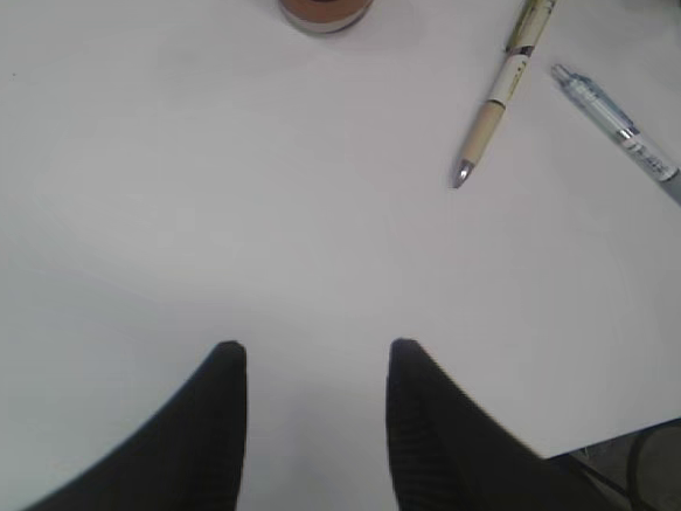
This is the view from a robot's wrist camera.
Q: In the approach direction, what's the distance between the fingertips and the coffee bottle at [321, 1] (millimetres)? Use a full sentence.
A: The coffee bottle at [321, 1] lies ahead of the gripper tips, along the gripper axis, by 208 mm.
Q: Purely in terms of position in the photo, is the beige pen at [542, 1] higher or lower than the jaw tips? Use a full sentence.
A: The beige pen at [542, 1] is higher in the photo.
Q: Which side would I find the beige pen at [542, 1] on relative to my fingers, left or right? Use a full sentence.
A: Aligning the TCP with the beige pen at [542, 1] requires a shift to the right.
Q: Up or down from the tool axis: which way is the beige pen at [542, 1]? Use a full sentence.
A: To aim directly at the beige pen at [542, 1], the end effector must shift, in its own frame, up.
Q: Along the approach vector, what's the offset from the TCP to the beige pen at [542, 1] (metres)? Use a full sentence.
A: The fingertips would draw even with the beige pen at [542, 1] after a forward move of 0.265 m.
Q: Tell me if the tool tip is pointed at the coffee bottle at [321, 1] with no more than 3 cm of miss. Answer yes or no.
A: no
